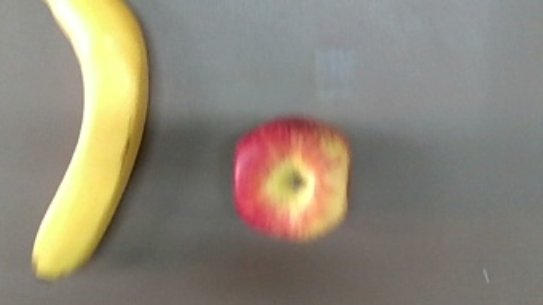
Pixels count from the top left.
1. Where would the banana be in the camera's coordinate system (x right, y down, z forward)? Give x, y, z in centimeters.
[-9.3, -5.9, 34.3]
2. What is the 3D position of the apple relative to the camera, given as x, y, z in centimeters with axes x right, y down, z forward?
[1.3, 1.3, 33.3]
